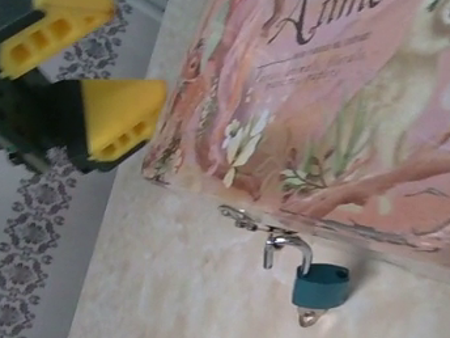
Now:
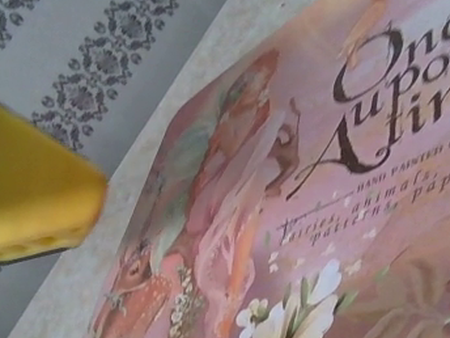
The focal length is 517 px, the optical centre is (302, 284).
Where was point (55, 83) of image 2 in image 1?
hidden
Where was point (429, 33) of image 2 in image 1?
out of view
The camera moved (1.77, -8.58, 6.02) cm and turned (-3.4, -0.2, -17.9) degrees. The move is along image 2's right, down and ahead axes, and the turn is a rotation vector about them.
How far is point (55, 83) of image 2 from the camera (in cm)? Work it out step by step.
Same point in image 1: hidden, so can't triangulate
Estimated depth ~ 65.2 cm
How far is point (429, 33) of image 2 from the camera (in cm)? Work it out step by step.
Same point in image 1: out of view, so can't triangulate
Estimated depth ~ 14.1 cm
